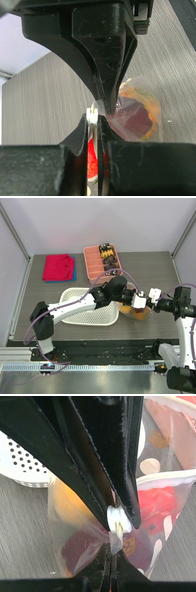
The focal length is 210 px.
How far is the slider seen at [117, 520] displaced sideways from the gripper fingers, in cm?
It comes to 0.4 centimeters right.
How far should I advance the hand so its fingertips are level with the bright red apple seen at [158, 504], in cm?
Roughly 3.0 centimeters ahead of the tips.
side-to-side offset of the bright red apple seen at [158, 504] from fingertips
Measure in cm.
3.4 centimeters right, approximately.
